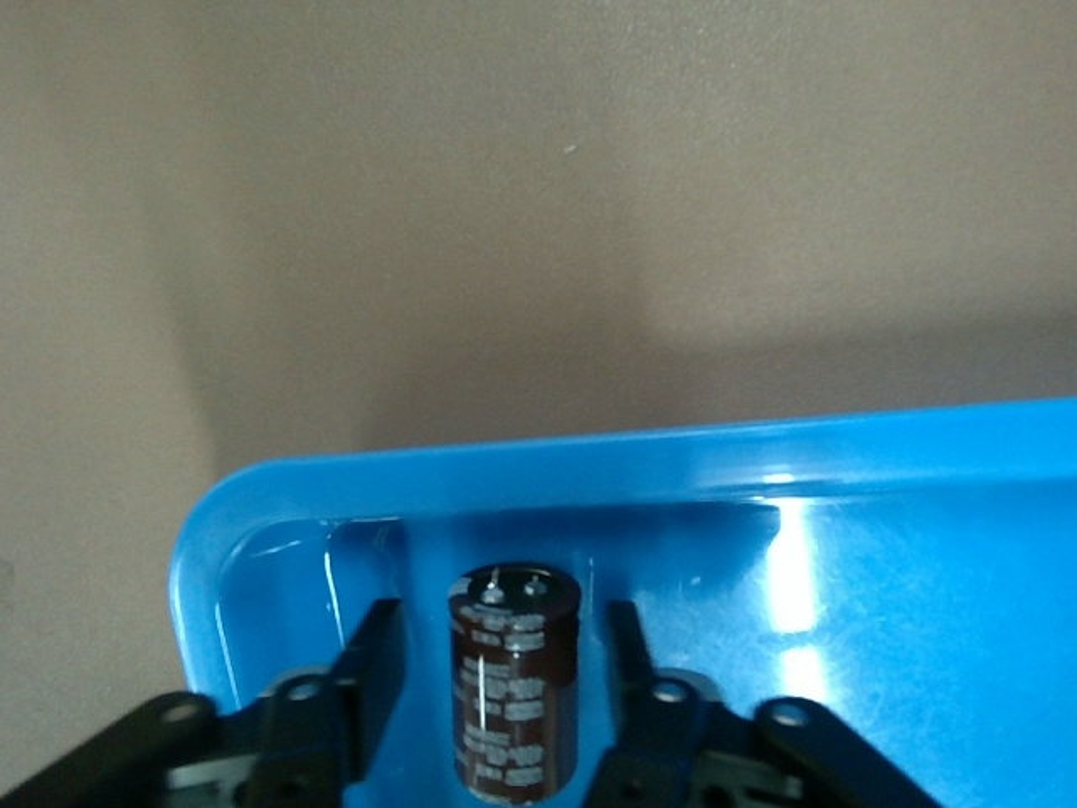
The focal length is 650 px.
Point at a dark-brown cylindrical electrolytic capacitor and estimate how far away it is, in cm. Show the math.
Position in the image: (514, 610)
Edges: (453, 683), (576, 683)
Span in the image = 576 - 453 = 123 px
True span ≈ 2.5 cm
Distance = focal length · true span / span in the image = 650 · 2.5 / 123 = 13.2 cm
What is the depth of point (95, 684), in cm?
19.7
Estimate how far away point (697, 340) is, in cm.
14.7
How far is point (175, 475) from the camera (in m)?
0.177
